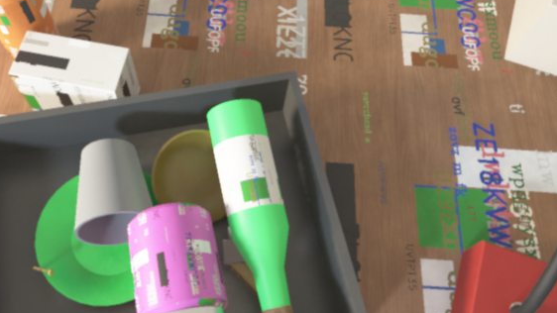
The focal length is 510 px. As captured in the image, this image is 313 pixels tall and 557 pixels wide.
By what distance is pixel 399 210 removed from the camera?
0.626m

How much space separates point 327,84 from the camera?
69.3 cm

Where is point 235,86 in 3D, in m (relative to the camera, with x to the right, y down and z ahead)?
(-0.050, -0.080, 0.590)

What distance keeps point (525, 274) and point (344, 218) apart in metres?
0.197

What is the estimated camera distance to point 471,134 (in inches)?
26.87

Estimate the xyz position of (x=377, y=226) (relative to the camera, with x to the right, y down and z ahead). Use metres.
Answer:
(0.116, 0.083, 0.615)

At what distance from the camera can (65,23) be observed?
69.4 cm

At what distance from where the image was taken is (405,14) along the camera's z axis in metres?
0.758

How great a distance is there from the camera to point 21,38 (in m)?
0.593

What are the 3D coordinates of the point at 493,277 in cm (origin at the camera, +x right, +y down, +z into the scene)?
(22.2, 12.7, 54.5)

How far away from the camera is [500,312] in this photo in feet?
1.739

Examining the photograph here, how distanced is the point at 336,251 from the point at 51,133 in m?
0.352

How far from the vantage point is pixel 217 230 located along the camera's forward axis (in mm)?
589

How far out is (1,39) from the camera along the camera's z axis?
603mm

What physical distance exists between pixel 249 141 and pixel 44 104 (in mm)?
274
